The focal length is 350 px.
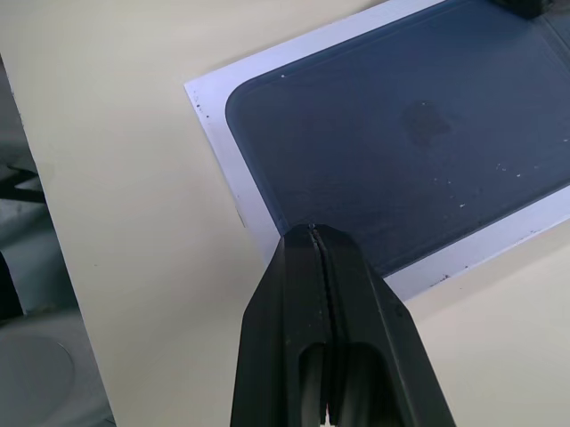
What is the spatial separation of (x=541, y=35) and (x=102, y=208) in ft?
0.54

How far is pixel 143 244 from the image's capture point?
12.2cm

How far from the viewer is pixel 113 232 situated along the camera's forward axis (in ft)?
0.41

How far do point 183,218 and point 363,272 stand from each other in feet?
0.24

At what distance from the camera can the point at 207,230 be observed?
0.391 feet

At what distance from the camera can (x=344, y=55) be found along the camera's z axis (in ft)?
0.38

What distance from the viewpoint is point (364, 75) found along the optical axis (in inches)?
4.47

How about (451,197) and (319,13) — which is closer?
(451,197)

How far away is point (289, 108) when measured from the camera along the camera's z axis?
0.11m

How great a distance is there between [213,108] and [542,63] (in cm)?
11.1

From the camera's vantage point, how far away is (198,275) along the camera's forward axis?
117 mm

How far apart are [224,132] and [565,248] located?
121 millimetres

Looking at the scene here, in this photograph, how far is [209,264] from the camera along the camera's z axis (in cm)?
11.7

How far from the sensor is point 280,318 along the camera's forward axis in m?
0.06

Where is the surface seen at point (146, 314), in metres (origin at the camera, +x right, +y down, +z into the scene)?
(-0.044, 0.034, 0.116)

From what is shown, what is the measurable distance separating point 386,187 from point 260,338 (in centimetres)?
6.1

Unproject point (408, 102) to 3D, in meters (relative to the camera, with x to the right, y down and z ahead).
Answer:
(0.040, -0.035, 0.110)

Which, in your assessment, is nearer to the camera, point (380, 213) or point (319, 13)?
point (380, 213)

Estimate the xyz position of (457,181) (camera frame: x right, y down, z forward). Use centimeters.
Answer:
(5.2, -0.9, 10.3)
